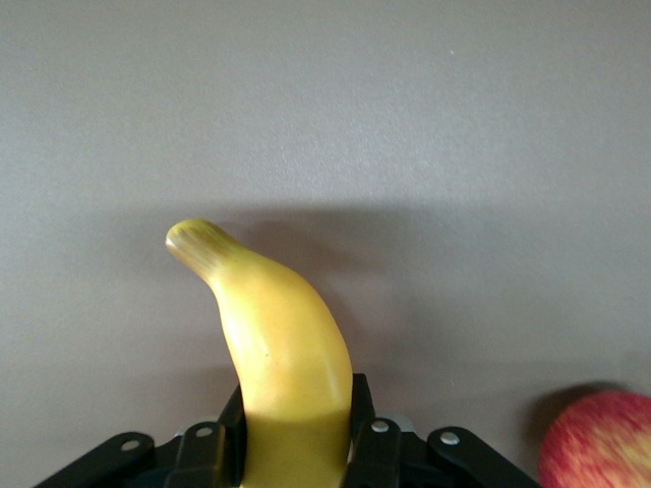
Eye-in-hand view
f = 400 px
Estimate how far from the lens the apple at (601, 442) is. 0.142m.
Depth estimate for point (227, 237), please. 0.142m.
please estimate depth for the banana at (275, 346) 0.123m.
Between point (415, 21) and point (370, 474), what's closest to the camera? Point (370, 474).
